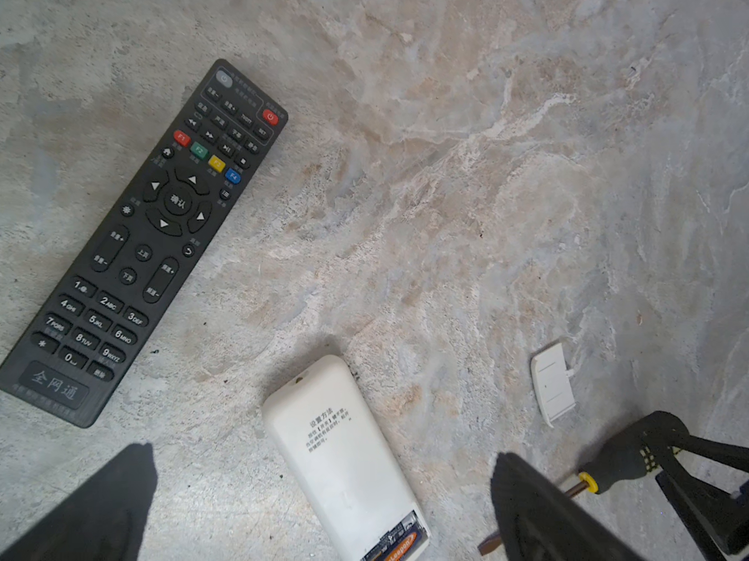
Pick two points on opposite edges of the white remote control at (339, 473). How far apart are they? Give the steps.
Real size ≈ 5.4 cm
Endpoints: (304, 492), (389, 448)
Size in the image = sqrt((389 - 304)^2 + (492 - 448)^2) = 96 px
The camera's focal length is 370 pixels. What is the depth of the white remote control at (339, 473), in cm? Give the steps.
Depth = focal length * real size / size in the image = 370 * 5.4 / 96 = 20.8 cm
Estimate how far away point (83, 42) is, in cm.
18.6
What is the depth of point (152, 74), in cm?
19.6
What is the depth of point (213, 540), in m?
0.206
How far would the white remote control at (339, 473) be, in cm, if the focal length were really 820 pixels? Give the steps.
Depth = focal length * real size / size in the image = 820 * 5.4 / 96 = 46.1 cm
